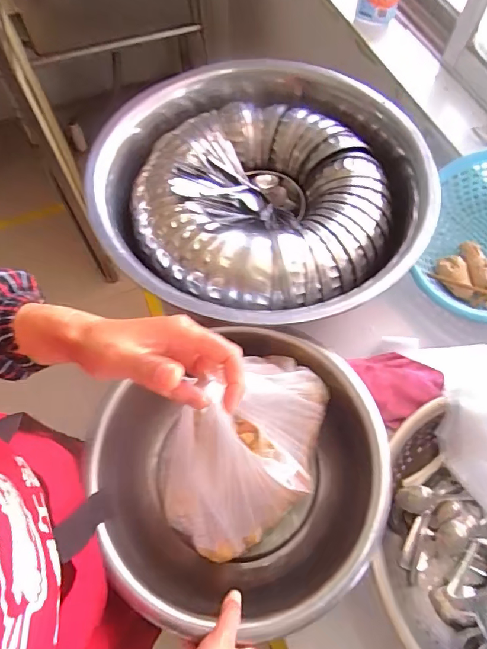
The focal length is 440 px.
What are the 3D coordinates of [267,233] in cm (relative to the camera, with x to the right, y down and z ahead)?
(3.8, -14.4, 68.0)

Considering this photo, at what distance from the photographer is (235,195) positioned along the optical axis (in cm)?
75.8

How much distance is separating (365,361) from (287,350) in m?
0.158

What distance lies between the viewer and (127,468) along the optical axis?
0.638m

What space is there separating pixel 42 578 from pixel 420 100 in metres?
1.159

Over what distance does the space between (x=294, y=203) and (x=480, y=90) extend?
0.505 meters

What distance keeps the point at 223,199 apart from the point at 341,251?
0.221m

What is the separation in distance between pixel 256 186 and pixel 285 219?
0.118m

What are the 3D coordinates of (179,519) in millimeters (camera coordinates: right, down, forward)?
(-79, 242, 561)

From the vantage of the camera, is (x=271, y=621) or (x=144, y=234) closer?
(x=271, y=621)

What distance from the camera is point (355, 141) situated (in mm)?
758

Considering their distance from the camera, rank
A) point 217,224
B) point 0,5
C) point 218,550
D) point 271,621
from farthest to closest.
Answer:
1. point 0,5
2. point 217,224
3. point 218,550
4. point 271,621

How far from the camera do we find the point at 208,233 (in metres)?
0.677

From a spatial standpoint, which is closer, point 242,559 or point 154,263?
point 242,559

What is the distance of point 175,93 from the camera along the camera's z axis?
808mm

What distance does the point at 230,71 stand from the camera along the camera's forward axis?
32.94 inches

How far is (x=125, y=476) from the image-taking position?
0.634 metres

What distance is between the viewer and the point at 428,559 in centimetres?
62.0

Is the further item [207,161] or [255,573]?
[207,161]

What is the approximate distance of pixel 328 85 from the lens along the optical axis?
2.763ft

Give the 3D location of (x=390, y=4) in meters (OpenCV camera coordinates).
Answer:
(0.337, -0.736, 0.977)

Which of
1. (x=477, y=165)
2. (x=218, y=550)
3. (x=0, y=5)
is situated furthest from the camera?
(x=0, y=5)

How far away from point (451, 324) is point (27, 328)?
71.3 centimetres
